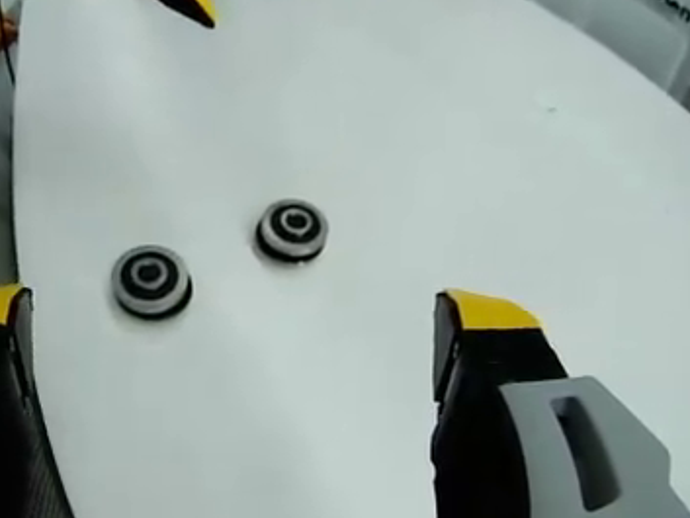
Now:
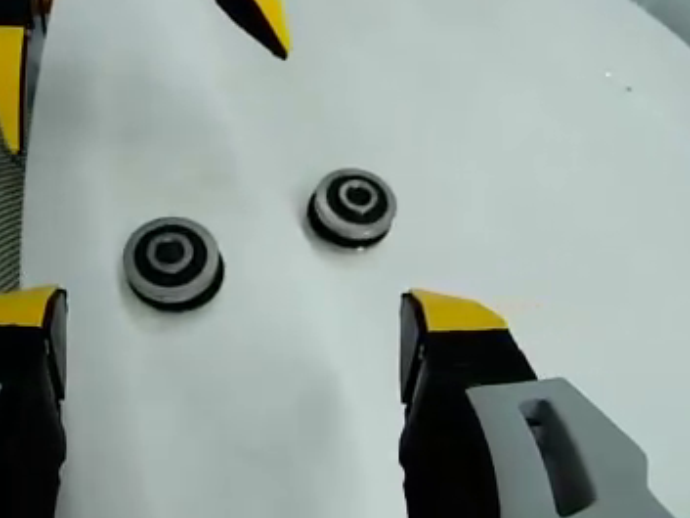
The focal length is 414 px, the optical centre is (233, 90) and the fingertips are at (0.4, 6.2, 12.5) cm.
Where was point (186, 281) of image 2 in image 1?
[163, 296]
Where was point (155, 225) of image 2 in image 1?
[136, 252]
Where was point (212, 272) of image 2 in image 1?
[183, 288]
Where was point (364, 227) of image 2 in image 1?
[302, 246]
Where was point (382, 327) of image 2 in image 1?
[326, 333]
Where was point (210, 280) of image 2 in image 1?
[181, 294]
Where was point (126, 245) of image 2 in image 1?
[113, 267]
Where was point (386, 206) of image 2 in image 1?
[319, 228]
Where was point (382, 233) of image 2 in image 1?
[317, 250]
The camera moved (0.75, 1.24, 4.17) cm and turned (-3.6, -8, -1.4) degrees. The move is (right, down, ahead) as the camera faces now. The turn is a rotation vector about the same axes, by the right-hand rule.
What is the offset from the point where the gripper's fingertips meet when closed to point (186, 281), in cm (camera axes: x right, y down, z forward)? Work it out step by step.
Match in image 1: (163, 296)
Lens distortion: too large to triangulate
Depth by eye ~ 15.6 cm
Right of the camera ~ -1.9 cm
Down from the camera ~ 7.8 cm
From the fingertips = (right, down, depth) - fingertips = (-1.9, 7.8, 15.6) - (0.4, 6.2, 12.5) = (-2.3, 1.6, 3.1) cm
Would the fingertips close on that exact spot? no
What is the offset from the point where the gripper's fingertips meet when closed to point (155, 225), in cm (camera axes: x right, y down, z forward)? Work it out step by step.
Match in image 1: (136, 252)
Lens distortion: too large to triangulate
Depth by eye ~ 17.9 cm
Right of the camera ~ -3.6 cm
Down from the camera ~ 6.2 cm
From the fingertips = (right, down, depth) - fingertips = (-3.6, 6.2, 17.9) - (0.4, 6.2, 12.5) = (-4.0, 0.0, 5.4) cm
Would the fingertips close on that exact spot? no
